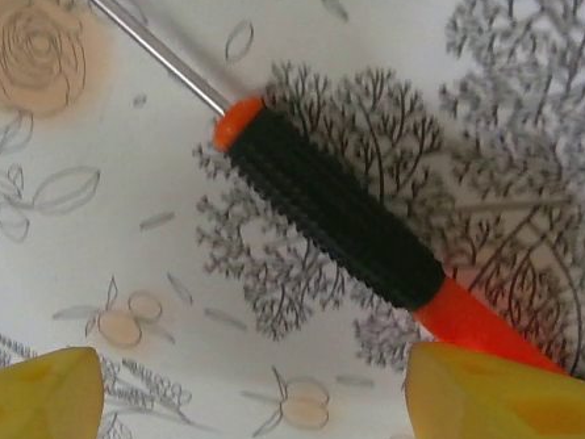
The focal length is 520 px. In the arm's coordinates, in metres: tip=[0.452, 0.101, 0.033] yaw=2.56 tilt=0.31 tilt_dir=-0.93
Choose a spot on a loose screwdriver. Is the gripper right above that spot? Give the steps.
Loose screwdriver: pixel (337, 214)
Where the gripper would land: (277, 314)
Gap right in the image: about 0.012 m
Gap up in the image: about 0.028 m
Image right, in the arm's axes = (cos(yaw), sin(yaw)) = (cos(2.56), sin(2.56)) = (-0.836, 0.549)
Image up, in the arm's axes = (-sin(yaw), cos(yaw)) = (-0.549, -0.836)
Move = gap right * image right + gap up * image up = 0.012 * (-0.836, 0.549) + 0.028 * (-0.549, -0.836) = (-0.025, -0.017) m
New position = tip + move = (0.452, 0.101) + (-0.025, -0.017) = (0.427, 0.084) m
Length of the move = sqrt((-0.025)^2 + (-0.017)^2) = 0.030 m
Lined up (within 0.02 m)? 0.030 >= 0.02, so no
